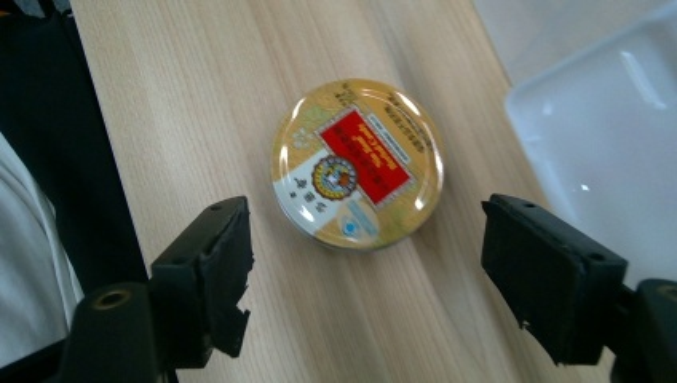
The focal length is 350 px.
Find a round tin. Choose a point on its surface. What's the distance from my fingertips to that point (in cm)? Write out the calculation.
Where the fingertips would meet: pixel (365, 211), depth ≈ 11.2 cm
Round tin: pixel (358, 163), depth ≈ 13.6 cm
Ahead = object depth - fingertip depth = 13.6 - 11.2 = 2.4 cm
Right of the fingertips ≈ -0.1 cm
Down from the fingertips ≈ -1.7 cm
Straight-line distance = sqrt(ahead^2 + right^2 + down^2) = sqrt(2.4^2 + (-0.1)^2 + (-1.7)^2) = 2.9 cm
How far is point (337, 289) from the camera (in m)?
0.15
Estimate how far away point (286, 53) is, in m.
0.17
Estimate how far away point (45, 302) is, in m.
0.15
